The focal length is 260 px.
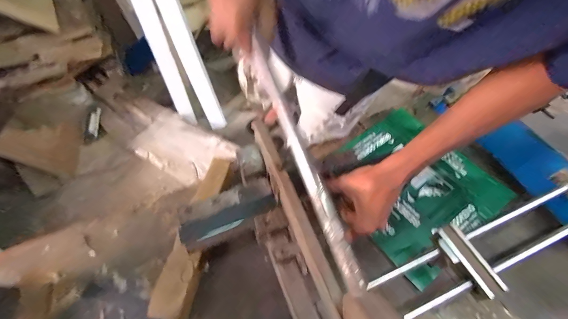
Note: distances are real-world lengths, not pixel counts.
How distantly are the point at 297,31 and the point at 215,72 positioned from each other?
1658 millimetres

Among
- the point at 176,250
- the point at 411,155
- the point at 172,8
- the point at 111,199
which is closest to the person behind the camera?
the point at 411,155

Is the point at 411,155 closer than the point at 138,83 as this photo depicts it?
Yes

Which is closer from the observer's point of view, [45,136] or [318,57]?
[318,57]

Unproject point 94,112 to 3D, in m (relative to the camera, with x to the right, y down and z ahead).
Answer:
(-1.129, -0.279, 1.577)

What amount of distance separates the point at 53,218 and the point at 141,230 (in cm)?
123.4

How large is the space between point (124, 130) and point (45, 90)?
44.0cm

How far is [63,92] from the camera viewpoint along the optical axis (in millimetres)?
1568

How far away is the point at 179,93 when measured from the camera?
1.511 m

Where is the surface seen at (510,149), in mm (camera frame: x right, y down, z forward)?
(419, -19, 488)

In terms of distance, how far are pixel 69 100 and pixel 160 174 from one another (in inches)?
28.56

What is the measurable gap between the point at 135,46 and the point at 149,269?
174.4 cm

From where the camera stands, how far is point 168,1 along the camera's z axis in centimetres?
126.6

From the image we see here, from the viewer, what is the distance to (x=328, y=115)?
20.60 inches

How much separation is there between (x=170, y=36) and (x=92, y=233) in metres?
1.175

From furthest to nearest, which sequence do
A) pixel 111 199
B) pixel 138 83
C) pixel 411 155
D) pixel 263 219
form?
pixel 138 83 > pixel 111 199 > pixel 263 219 > pixel 411 155

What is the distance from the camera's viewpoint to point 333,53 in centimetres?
39.6

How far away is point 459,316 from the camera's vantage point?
1.317 feet

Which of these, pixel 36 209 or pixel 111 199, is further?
pixel 111 199

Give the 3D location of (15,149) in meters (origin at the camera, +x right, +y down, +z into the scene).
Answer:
(-1.509, -0.059, 1.487)

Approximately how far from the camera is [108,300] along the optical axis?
43.3cm

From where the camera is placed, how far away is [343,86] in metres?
0.433

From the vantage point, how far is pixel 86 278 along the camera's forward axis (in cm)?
44.8
